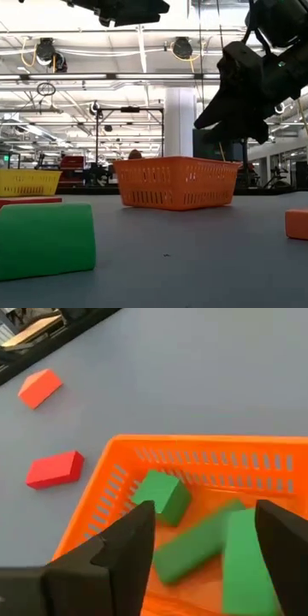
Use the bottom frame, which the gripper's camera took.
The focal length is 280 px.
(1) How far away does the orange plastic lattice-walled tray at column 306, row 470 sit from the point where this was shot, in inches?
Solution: The orange plastic lattice-walled tray at column 306, row 470 has a depth from the camera of 6.1 inches.
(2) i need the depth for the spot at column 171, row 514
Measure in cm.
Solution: The z-distance from the camera to the spot at column 171, row 514 is 19.7 centimetres.
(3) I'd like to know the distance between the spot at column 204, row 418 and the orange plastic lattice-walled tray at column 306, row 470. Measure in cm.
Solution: The actual distance between the spot at column 204, row 418 and the orange plastic lattice-walled tray at column 306, row 470 is close to 12.3 centimetres.
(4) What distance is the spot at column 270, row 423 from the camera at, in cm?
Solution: Along the camera's viewing axis, the spot at column 270, row 423 is 22.5 centimetres out.
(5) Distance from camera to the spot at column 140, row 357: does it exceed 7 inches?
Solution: Yes
